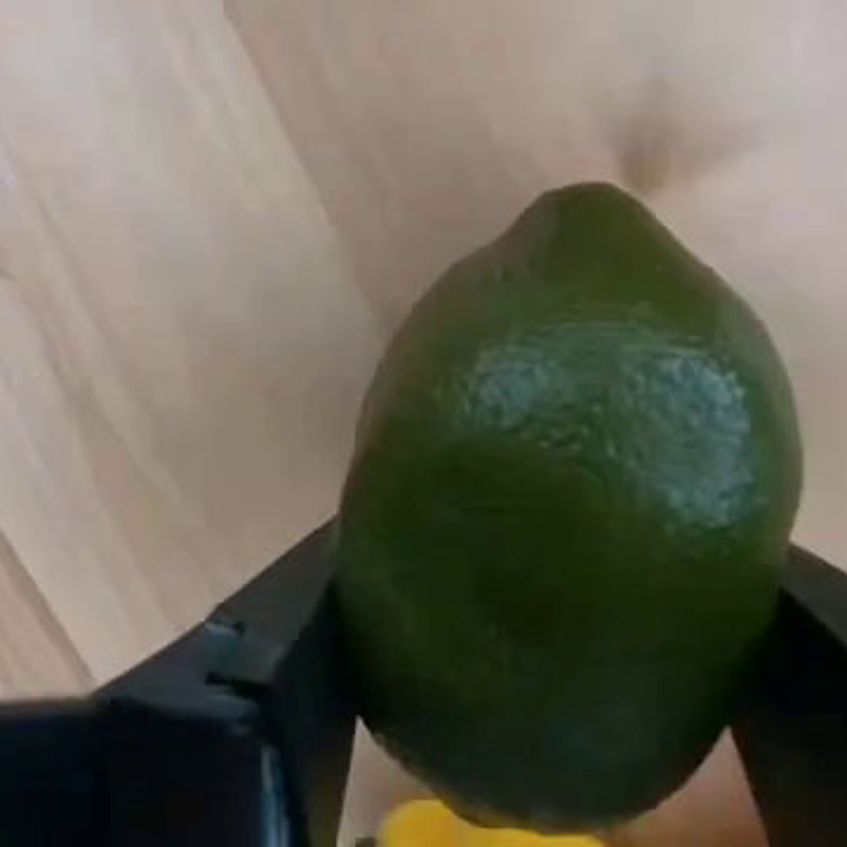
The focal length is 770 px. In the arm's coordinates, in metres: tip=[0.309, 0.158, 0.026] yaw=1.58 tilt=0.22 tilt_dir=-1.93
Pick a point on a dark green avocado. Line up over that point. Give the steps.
Dark green avocado: pixel (568, 509)
Where the gripper would land: (542, 556)
Gap right in the picture ≈ 0.006 m
Gap up in the picture ≈ 0.022 m
Picture right, in the arm's axes = (cos(yaw), sin(yaw)) = (cos(1.58), sin(1.58)) = (-0.009, 1.000)
Picture up, in the arm's axes = (-sin(yaw), cos(yaw)) = (-1.000, -0.009)
Move = gap right × picture right + gap up × picture up = 0.006 × (-0.009, 1.000) + 0.022 × (-1.000, -0.009) = (-0.022, 0.006) m
Target = tip + move = (0.309, 0.158) + (-0.022, 0.006) = (0.287, 0.164) m
Length of the move = √((-0.022)² + 0.006²) = 0.023 m
Lined up to begin with (within 0.02 m)? 0.023 ≥ 0.02, so no
